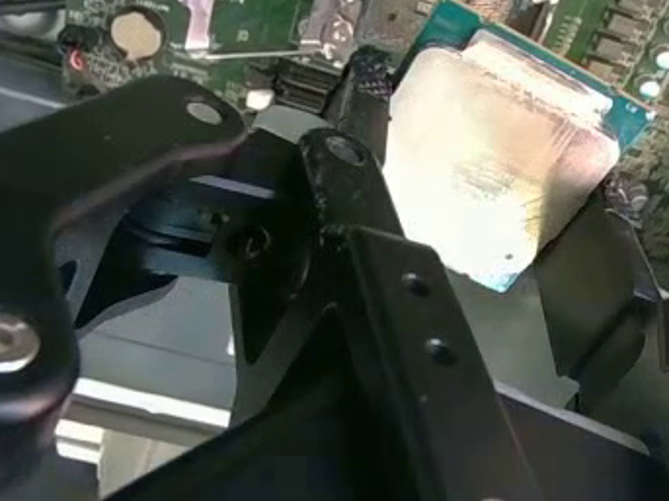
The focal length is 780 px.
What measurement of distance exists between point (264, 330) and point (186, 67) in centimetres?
24.5

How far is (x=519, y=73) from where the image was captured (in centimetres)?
13.3

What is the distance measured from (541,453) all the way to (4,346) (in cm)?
5.2

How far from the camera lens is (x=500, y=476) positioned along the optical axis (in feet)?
0.219

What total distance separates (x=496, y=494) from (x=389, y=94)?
8.4cm

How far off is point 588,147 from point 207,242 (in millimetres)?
72

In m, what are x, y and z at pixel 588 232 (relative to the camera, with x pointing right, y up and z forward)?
(0.046, 0.003, 0.137)

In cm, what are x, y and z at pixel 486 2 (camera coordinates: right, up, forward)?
(5.9, 9.7, 29.2)

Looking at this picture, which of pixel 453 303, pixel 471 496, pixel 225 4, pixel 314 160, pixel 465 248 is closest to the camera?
pixel 471 496

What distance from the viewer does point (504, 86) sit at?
133 mm

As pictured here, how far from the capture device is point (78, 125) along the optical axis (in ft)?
0.304

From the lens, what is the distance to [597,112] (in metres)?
0.139

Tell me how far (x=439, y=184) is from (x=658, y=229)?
250 mm

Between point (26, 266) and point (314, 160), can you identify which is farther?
point (314, 160)

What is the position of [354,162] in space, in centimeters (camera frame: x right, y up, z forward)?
(0.3, 1.2, 10.9)

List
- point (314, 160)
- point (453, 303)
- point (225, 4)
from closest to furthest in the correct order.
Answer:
point (453, 303), point (314, 160), point (225, 4)

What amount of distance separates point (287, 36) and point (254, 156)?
0.219 meters

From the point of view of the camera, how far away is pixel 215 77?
331mm

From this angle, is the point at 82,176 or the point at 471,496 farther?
the point at 82,176

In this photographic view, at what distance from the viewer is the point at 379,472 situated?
7.1 cm

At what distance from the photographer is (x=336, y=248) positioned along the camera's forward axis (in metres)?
0.090

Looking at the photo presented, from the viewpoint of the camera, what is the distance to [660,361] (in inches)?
4.11

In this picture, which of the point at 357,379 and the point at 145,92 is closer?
the point at 357,379
